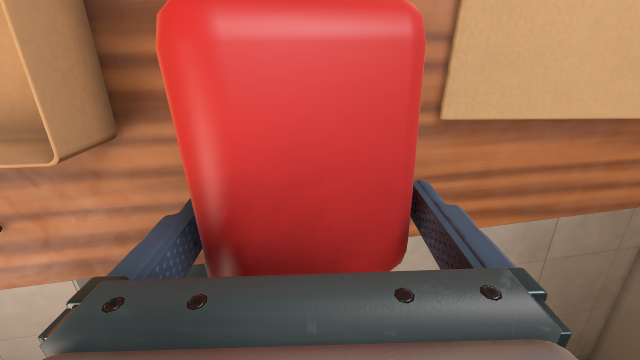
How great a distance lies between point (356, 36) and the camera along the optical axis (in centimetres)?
9.1

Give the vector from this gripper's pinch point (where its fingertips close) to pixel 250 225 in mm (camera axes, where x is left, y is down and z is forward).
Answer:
(20, 4, -66)

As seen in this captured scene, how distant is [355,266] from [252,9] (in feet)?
0.342

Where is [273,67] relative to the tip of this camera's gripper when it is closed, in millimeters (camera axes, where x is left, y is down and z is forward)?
(10, -45, -80)

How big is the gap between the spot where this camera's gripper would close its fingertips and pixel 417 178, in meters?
0.243

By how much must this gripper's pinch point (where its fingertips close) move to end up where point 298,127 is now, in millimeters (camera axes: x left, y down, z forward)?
(3, -29, -71)

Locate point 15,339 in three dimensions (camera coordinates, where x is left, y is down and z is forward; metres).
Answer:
(1.342, 0.703, 1.227)

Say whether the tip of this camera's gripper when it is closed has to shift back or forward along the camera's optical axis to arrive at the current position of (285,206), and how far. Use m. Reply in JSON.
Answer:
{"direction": "back", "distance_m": 0.063}

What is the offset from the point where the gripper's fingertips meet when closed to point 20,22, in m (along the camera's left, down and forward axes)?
(0.195, -0.116, 0.021)

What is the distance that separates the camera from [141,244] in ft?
0.367

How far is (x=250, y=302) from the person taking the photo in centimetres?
6.7

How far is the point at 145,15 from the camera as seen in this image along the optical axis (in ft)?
0.855

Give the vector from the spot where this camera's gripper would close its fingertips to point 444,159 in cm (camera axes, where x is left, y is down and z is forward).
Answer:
(-16.6, -3.8, 19.9)

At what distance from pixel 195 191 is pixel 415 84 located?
90 mm

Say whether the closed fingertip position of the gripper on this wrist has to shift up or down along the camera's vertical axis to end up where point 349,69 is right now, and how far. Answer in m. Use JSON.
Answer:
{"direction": "up", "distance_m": 0.048}

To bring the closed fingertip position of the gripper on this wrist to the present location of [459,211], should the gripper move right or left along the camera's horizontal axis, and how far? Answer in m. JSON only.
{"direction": "right", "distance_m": 0.067}

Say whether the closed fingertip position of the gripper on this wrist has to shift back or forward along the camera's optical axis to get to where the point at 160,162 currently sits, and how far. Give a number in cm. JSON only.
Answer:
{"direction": "forward", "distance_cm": 14.9}

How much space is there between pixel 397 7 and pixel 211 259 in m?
0.113

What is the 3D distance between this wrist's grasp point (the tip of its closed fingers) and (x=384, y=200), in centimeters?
5.5

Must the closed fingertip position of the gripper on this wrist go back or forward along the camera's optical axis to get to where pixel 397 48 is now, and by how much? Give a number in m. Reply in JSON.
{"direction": "back", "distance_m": 0.066}
